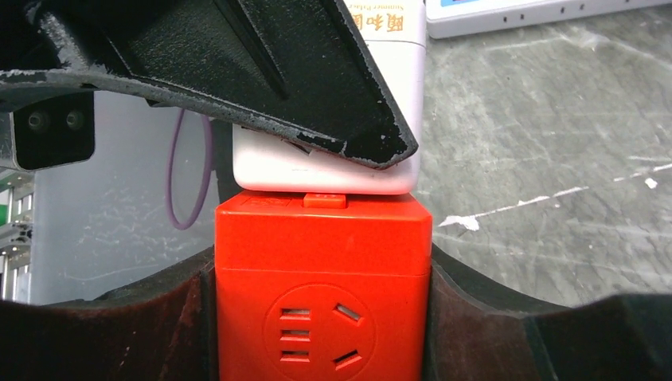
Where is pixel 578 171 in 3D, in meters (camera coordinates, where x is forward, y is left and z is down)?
(0.261, -0.187, -0.014)

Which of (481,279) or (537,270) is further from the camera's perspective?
(537,270)

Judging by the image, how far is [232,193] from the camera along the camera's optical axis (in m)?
0.395

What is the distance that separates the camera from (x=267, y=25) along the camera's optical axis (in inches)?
3.32

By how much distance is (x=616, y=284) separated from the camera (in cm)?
24.0

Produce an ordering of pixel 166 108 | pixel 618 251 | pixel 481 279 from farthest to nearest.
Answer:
1. pixel 166 108
2. pixel 618 251
3. pixel 481 279

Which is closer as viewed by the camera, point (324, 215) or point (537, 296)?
point (324, 215)

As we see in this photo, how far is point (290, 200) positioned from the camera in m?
0.101

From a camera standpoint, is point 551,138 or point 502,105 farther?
point 502,105

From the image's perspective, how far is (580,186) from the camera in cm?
25.9

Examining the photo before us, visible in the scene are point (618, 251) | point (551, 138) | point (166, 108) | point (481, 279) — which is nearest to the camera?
point (481, 279)

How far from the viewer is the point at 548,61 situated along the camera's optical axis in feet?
0.934

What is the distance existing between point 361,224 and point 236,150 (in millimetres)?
43

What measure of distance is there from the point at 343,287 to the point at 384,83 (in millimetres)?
54

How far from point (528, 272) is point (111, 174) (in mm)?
534

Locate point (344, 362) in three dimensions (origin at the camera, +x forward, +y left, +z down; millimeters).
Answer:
(94, -2, 47)

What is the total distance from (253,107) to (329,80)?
0.021 meters

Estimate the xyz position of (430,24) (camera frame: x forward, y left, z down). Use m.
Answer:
(0.308, -0.085, -0.150)

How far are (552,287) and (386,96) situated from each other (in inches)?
9.64

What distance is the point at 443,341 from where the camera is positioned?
0.265 feet

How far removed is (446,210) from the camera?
298 mm

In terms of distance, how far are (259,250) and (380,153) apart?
0.040m

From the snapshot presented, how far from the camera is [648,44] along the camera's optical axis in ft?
0.843
